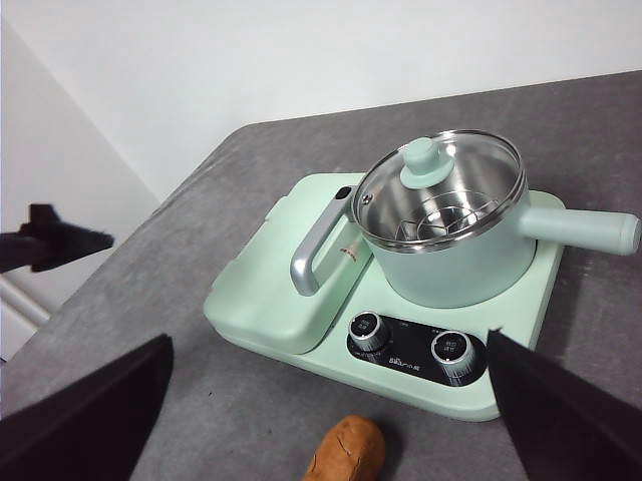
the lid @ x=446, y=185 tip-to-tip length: 153mm.
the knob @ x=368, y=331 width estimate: 33mm.
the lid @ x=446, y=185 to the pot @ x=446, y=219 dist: 34mm.
